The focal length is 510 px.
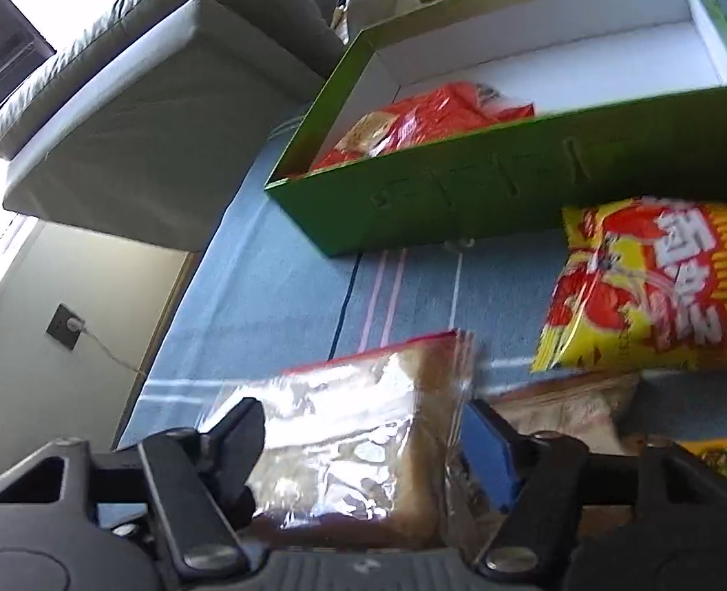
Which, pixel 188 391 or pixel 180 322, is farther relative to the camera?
pixel 180 322

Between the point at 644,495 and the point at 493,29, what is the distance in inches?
15.42

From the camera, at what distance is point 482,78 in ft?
1.261

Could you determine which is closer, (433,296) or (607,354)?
(607,354)

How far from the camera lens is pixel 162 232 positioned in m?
0.925

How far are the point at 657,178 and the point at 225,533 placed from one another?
22.6 cm

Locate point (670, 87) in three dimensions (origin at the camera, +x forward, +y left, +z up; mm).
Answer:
(265, -196, 132)

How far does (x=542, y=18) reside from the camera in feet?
1.124

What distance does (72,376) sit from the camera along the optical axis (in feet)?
3.525

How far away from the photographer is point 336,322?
301 millimetres

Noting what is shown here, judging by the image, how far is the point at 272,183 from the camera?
0.991 ft

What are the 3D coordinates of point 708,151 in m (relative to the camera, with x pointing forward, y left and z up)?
(0.181, -0.151, 0.062)

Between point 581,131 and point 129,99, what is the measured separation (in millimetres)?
536

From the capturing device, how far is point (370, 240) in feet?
1.032

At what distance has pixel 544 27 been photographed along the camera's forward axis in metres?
0.348

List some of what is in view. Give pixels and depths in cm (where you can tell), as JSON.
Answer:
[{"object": "yellow-red crab snack bag", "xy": [722, 284], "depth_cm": 14.8}, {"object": "clear-wrapped bread packet", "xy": [357, 435]}]

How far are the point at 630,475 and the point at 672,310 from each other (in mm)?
102

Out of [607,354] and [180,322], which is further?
[180,322]
